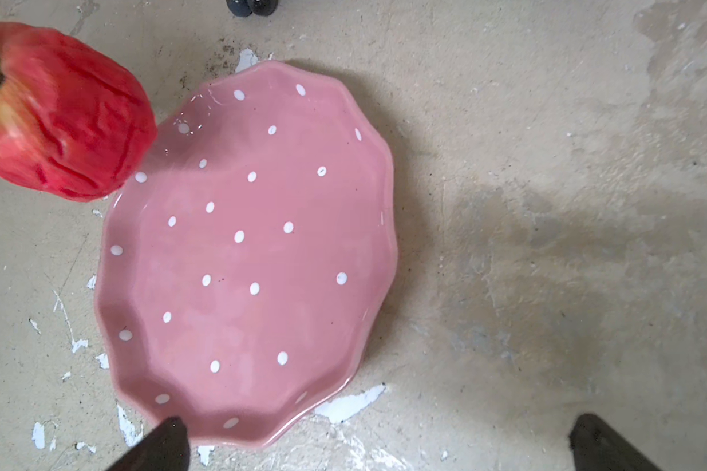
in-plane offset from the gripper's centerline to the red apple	left 12.8cm, then up 5.3cm
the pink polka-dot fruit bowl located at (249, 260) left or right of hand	left
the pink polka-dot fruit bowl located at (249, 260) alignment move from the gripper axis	left 7.2cm, then down 2.8cm
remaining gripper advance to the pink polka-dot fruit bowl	12.3cm
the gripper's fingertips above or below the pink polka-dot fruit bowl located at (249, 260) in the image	below
